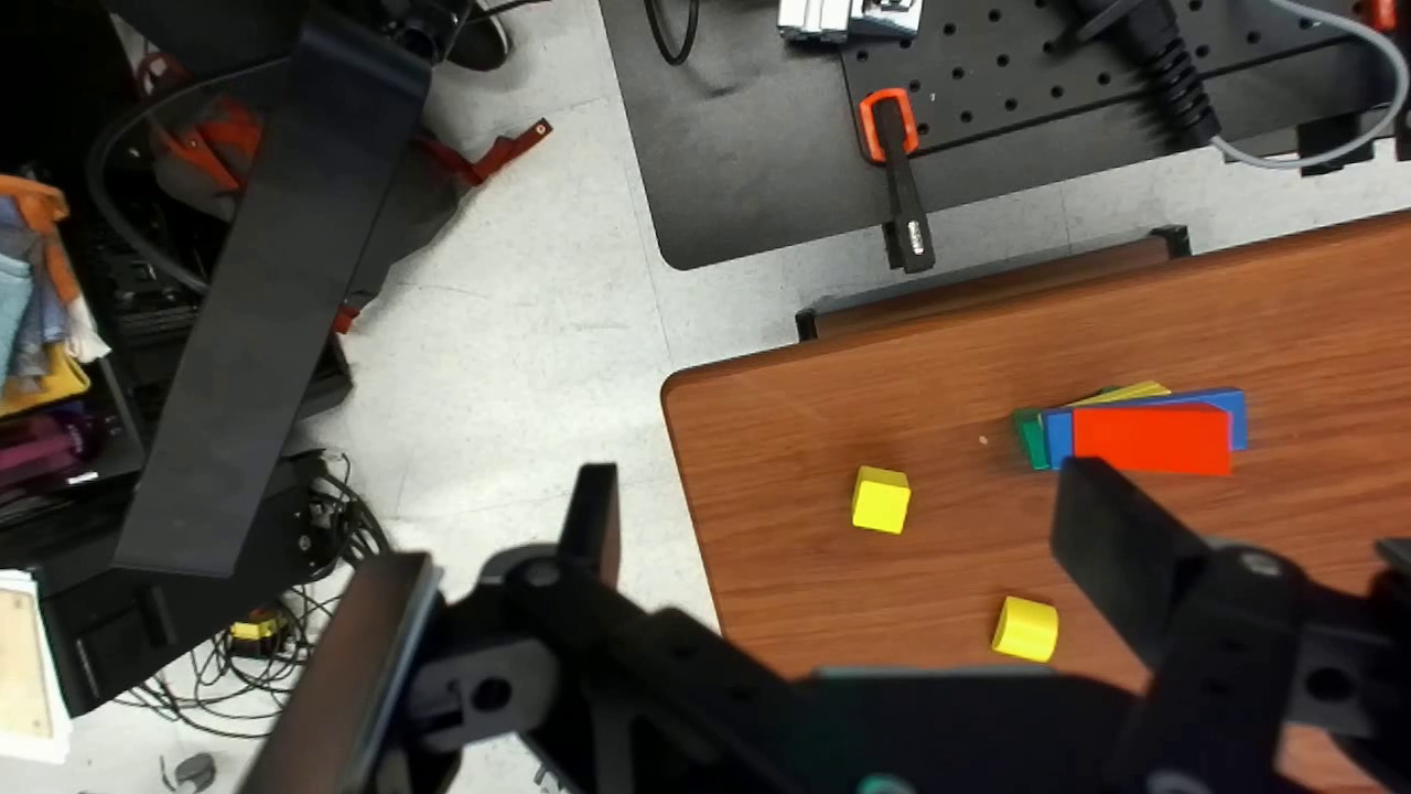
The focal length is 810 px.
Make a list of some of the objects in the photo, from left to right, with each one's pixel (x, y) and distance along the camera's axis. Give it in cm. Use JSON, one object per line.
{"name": "orange cloth", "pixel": [41, 206], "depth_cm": 90.4}
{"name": "blue cloth", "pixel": [54, 317], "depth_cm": 92.8}
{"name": "yellow cube", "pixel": [880, 501], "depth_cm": 49.3}
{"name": "orange and black clamp", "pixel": [889, 126], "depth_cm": 49.3}
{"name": "black perforated metal plate", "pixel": [975, 70], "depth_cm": 48.0}
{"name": "yellow cube", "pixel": [1026, 629], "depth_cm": 50.8}
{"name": "green block", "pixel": [1027, 425], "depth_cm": 46.1}
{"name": "blue block", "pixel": [1057, 422], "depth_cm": 41.1}
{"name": "black power plug", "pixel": [1146, 32], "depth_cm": 44.5}
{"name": "red block", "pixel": [1195, 439], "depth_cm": 38.5}

